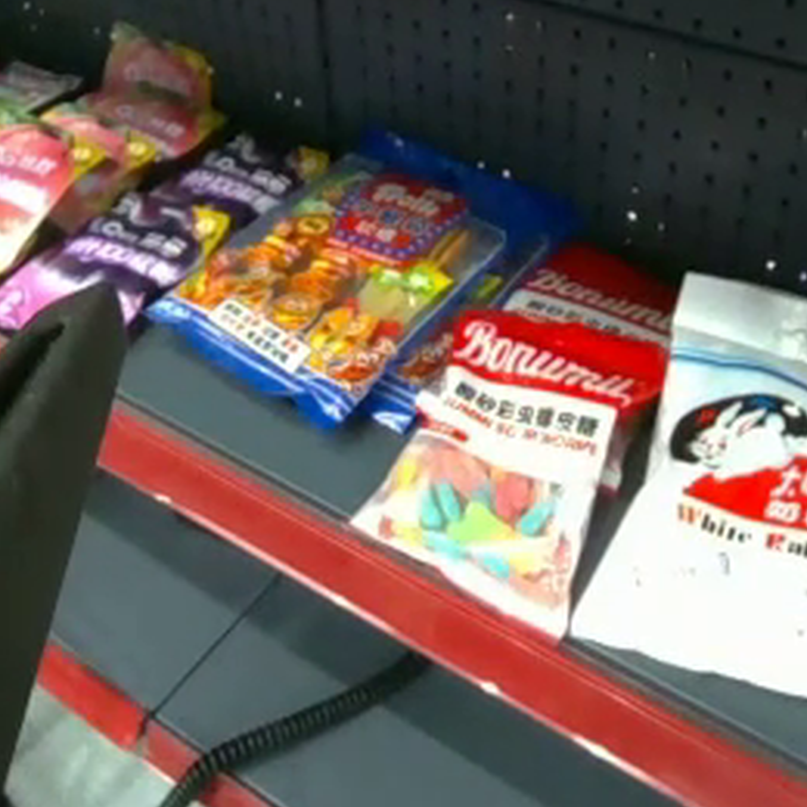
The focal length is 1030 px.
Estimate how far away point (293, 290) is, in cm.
64.7
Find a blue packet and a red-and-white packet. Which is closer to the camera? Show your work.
Blue packet: at (327, 287), depth ≈ 65.0 cm
Red-and-white packet: at (479, 507), depth ≈ 54.5 cm
Compare the depths: 54.5 < 65.0
Closer: red-and-white packet
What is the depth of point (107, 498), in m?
1.07
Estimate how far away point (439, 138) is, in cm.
75.3
